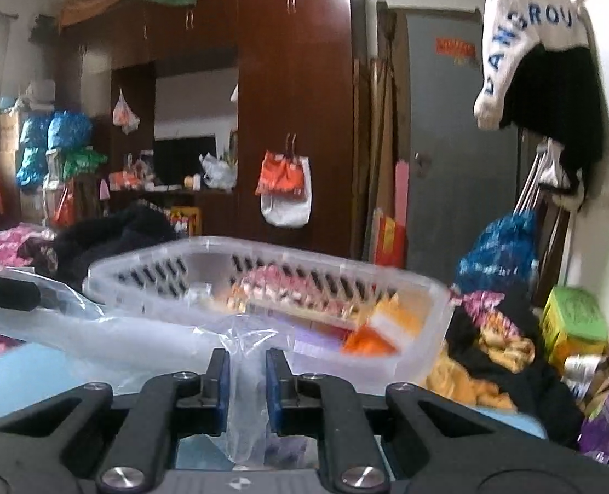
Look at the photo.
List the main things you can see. Gripper, plastic basket, clear plastic, wardrobe, door, bags, clothes
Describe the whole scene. A black gripper holds a piece of clear plastic in front of a white plastic basket with some colourful items inside. Behind it is a cluttered room with a dark wooden wardrobe, a grey door, and piles of clothes and plastic bags. A black and white sweatshirt hangs at the upper right.
The dark wooden wardrobe at <290, 114> — depth? A rough figure will do. 2.5 meters
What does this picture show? A robot-style gripper is holding clear plastic near a white basket in a cluttered room.
How far is it from the dark wooden wardrobe at <290, 114> over to the spot at <16, 49>? A rough figure will do. 2.8 meters
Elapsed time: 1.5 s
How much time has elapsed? 1.5 s
Estimate how far from the lens the spot at <16, 117> is. A rough figure will do. 2.7 meters
Which one is closer up, the spot at <268, 76> or the spot at <595, 245>? The spot at <595, 245>
